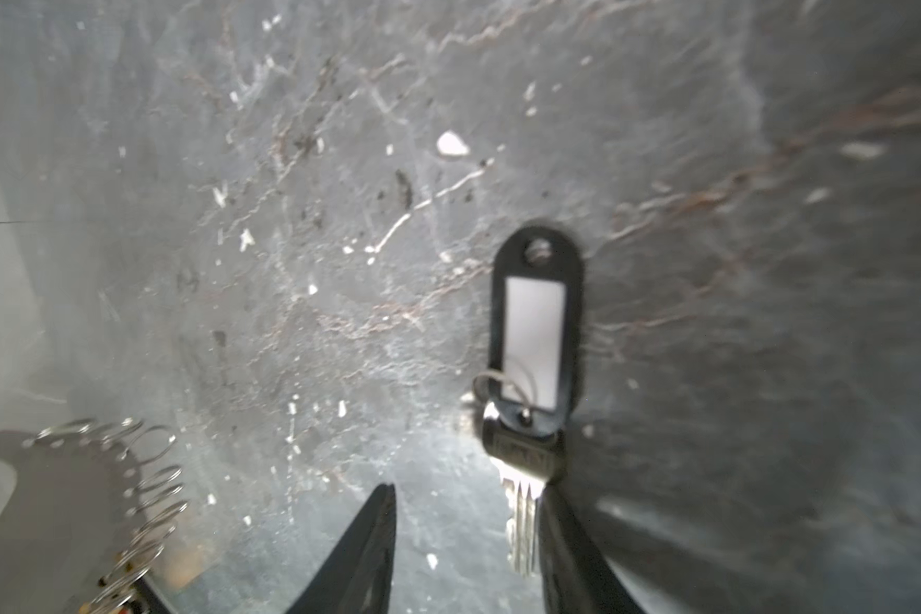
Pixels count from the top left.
Question: Calculate the gripper-frame translation, excluding approach, that aligns the gripper with the key fob located at (538, 262).
Answer: 15 millimeters right / 58 millimeters up

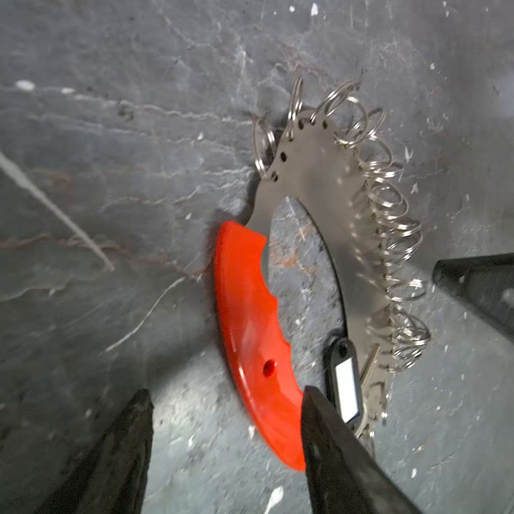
Question: Calculate the gripper-frame translation, excluding approach, that aligns the gripper with the red curved grip located at (257, 345).
Answer: 13 millimeters right / 0 millimeters up

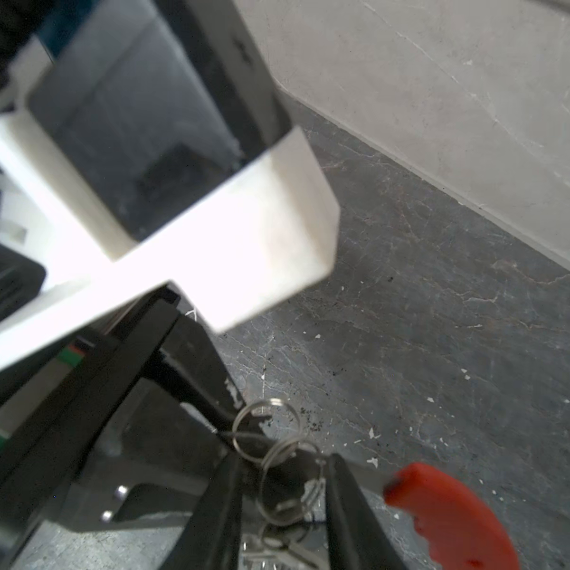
Question: Calculate the gripper-frame translation, excluding approach, that aligns the gripper with the red curved grip located at (457, 523).
Answer: 55 millimeters right / 24 millimeters down

